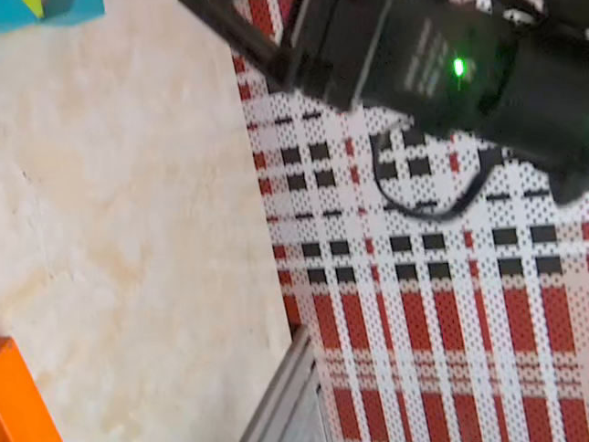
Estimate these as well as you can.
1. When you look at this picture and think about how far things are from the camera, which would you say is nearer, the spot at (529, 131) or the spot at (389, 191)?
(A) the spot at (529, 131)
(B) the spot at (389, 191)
A
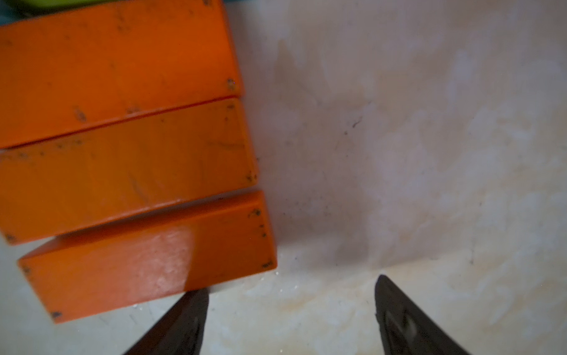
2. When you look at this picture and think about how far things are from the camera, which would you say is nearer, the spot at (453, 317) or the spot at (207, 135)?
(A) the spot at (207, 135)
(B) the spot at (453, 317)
A
